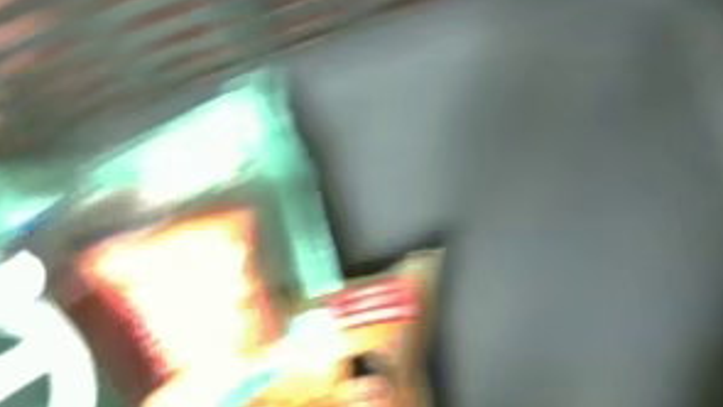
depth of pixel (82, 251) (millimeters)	259
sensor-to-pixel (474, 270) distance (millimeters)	310
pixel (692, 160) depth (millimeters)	313
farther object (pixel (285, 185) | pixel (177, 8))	pixel (285, 185)
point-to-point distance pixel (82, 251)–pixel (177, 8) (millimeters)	97
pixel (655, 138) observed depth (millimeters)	311
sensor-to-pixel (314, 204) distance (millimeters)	305
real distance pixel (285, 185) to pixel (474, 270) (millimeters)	81
